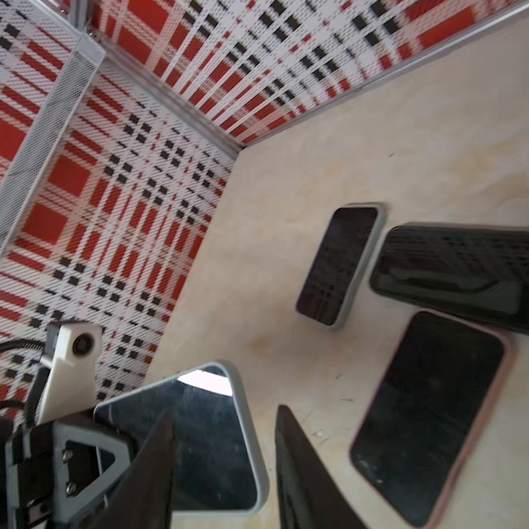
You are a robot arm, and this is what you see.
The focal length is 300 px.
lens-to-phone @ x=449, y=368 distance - 24 centimeters
